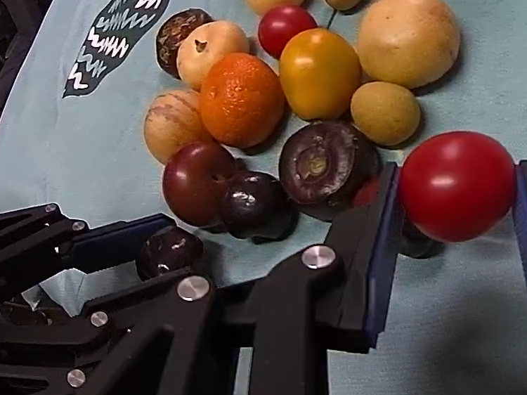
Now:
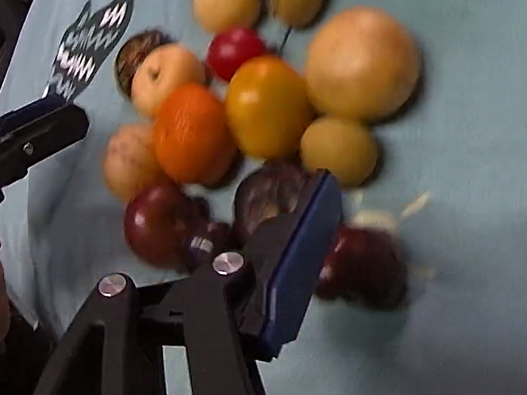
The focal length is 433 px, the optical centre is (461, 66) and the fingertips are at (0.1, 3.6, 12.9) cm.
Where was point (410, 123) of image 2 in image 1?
[449, 90]
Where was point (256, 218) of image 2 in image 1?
[303, 170]
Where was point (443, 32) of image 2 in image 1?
[479, 15]
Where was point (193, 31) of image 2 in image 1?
[237, 12]
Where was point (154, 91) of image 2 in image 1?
[201, 59]
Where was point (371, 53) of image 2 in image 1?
[421, 24]
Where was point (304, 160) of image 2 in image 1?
[353, 117]
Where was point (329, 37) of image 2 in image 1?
[381, 10]
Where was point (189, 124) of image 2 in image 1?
[240, 86]
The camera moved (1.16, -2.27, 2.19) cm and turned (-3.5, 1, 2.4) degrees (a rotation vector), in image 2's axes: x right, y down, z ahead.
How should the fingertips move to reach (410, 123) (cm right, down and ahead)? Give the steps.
Match in image 1: (449, 90)
Lens distortion: small
Without the rotation = (449, 90) rotated by (3.5, -1, -2.4) degrees = (442, 64)
Parallax in y = 64 - 123 = -59 px
Pixels from centre = 64 - 66 = -2 px
Depth = (focal length · move down - pixels from centre · move ahead) / parallax = (433 · (-2.27) - (-2) · 2.19) / (-59) = (-982.91 - (-4.38)) / (-59) = -978.53 / (-59) = 16.6 cm
Right of the camera = (x - centre x) · depth / focal length = (410 - 461) · 16.6 / 433 = -2.0 cm
Down from the camera = (y - centre y) · depth / focal length = (123 - 66) · 16.6 / 433 = 2.2 cm
Offset = (right, down, depth) - fingertips = (-2.0, 2.2, 16.6) - (0.1, 3.6, 12.9) = (-2.1, -1.4, 3.7) cm
Is that point where the fingertips would close? no
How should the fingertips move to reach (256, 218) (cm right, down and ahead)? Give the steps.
Match in image 1: (303, 170)
Lens distortion: too large to triangulate
Depth ≈ 13.8 cm
Right of the camera ≈ -7.4 cm
Down from the camera ≈ 5.5 cm
Offset = (right, down, depth) - fingertips = (-7.4, 5.5, 13.8) - (0.1, 3.6, 12.9) = (-7.5, 1.9, 0.9) cm
Is that point where the fingertips would close? no
